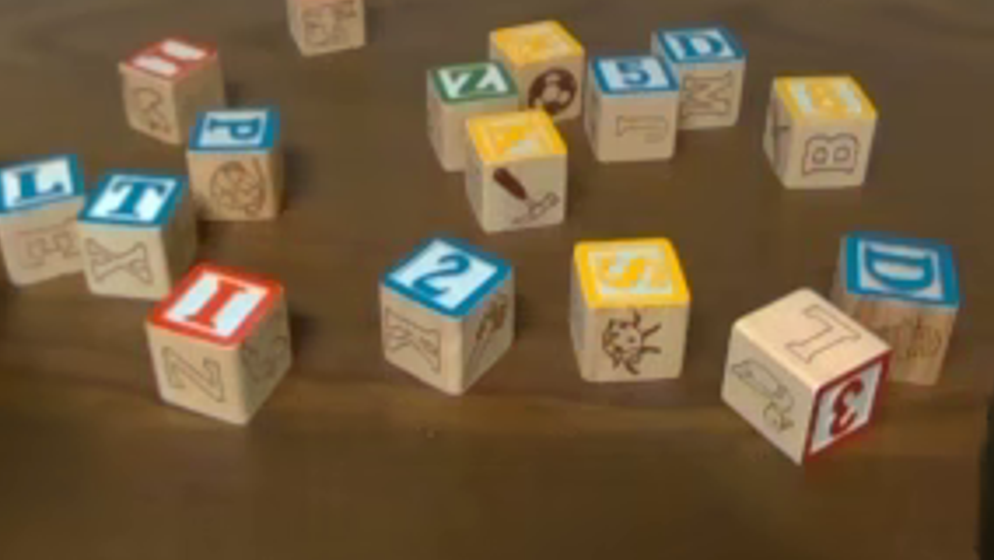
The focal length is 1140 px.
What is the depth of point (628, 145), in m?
0.42
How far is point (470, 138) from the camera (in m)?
0.39
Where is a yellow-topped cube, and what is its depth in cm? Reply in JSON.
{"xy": [628, 292], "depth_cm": 32.1}
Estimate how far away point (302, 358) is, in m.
0.34
